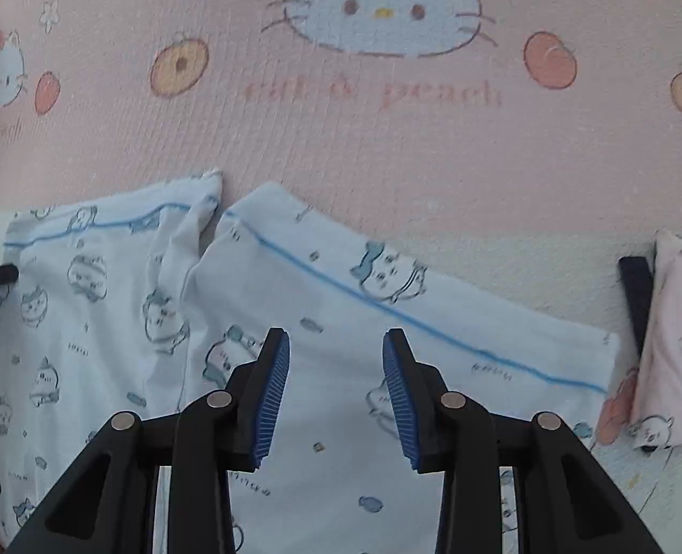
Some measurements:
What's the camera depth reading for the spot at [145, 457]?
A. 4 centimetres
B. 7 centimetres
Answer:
B
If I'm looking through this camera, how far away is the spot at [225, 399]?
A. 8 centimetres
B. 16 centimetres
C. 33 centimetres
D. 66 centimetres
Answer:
A
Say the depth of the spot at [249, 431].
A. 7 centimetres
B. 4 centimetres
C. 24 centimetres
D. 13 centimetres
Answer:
A
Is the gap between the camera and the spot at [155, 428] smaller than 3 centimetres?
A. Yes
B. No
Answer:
B
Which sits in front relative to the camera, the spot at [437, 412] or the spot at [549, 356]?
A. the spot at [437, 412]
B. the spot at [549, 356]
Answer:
A
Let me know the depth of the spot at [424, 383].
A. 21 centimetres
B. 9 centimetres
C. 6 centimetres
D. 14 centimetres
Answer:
B
